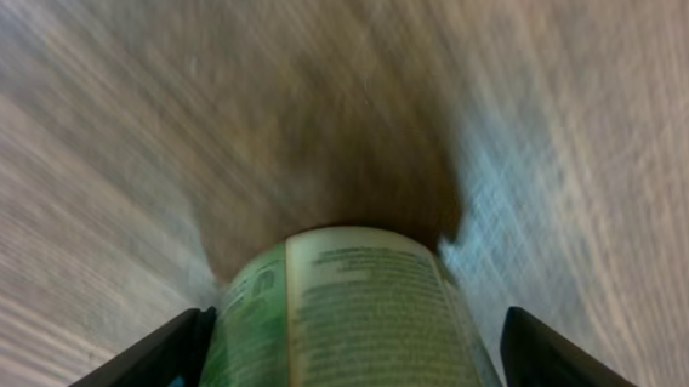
Is the gap between the camera and pixel [330, 269] smaller than 20 cm?
Answer: yes
Is the gap between the camera and pixel [126, 29] smaller than 10 cm?
Answer: yes
Is the gap between the camera and pixel [394, 322] smaller than 5.1 cm?
Answer: no
Is the gap between the camera and pixel [548, 165] smaller than 5 cm?
Answer: no
Is the gap between the camera and pixel [0, 225] smaller than 20 cm?
Answer: yes
Is the gap between the camera and pixel [495, 157] smaller than 3.8 cm?
Answer: no
Calculate the distance from pixel [495, 157] to pixel [330, 269]. Give it in cm. Just the number.
Answer: 4.8
Depth to pixel [484, 295], please. Give it in cm. Just the number.
Answer: 12.2
